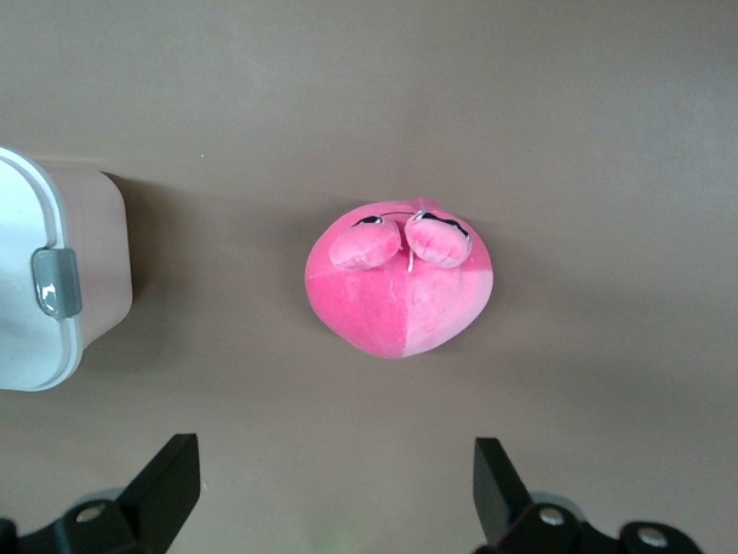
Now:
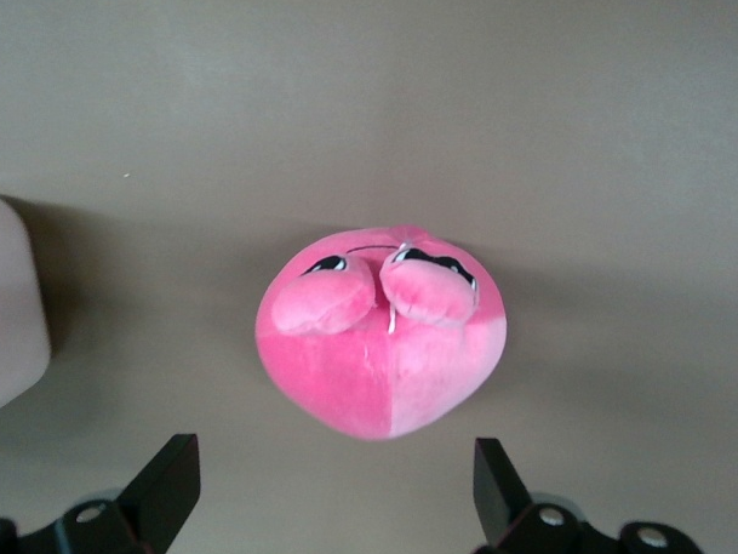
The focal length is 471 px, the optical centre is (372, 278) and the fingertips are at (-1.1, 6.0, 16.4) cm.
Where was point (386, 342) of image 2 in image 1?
[406, 278]
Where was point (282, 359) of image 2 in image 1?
[327, 294]
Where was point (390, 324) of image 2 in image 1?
[409, 265]
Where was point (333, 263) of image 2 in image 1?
[373, 220]
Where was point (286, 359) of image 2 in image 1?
[330, 293]
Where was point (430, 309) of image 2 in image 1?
[438, 250]
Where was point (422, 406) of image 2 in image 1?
[429, 328]
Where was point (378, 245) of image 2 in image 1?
[401, 212]
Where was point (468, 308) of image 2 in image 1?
[463, 252]
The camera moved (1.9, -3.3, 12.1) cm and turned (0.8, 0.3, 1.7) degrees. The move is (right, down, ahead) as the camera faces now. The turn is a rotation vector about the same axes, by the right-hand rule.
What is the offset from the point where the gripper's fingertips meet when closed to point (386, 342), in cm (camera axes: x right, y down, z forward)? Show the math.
In image 1: (406, 278)
Lens distortion: small
Corrected for the turn = (406, 278) rotated by (-0.8, -0.3, -1.7) degrees = (404, 284)
Shift in y = 284 - 342 = -58 px
Pixels from centre = 284 - 278 = 6 px
Depth = (focal length × move down - pixels from centre × move ahead) / shift = (471 × (-3.3) - 6 × 12.1) / (-58) = (-1554.3 - 72.6) / (-58) = -1626.9 / (-58) = 28.1 cm
Right of the camera = (x - centre x) × depth / focal length = (386 - 372) × 28.1 / 471 = 0.8 cm
Down from the camera = (y - centre y) × depth / focal length = (342 - 278) × 28.1 / 471 = 3.8 cm
Offset = (right, down, depth) - fingertips = (0.8, 3.8, 28.1) - (-1.1, 6.0, 16.4) = (1.9, -2.2, 11.7) cm
Would the fingertips close on that exact spot? no
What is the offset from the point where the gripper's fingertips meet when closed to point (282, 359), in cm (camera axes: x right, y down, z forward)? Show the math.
In image 1: (327, 294)
Lens distortion: small
Corrected for the turn = (327, 294) rotated by (-0.8, -0.3, -1.7) degrees = (325, 302)
Shift in y = 302 - 359 = -57 px
Pixels from centre = 302 - 278 = 24 px
Depth = (focal length × move down - pixels from centre × move ahead) / shift = (471 × (-3.3) - 24 × 12.1) / (-57) = (-1554.3 - 290.4) / (-57) = -1844.7 / (-57) = 32.4 cm
Right of the camera = (x - centre x) × depth / focal length = (282 - 372) × 32.4 / 471 = -6.2 cm
Down from the camera = (y - centre y) × depth / focal length = (359 - 278) × 32.4 / 471 = 5.6 cm
Offset = (right, down, depth) - fingertips = (-6.2, 5.6, 32.4) - (-1.1, 6.0, 16.4) = (-5.1, -0.4, 16.0) cm
Would the fingertips close on that exact spot? no
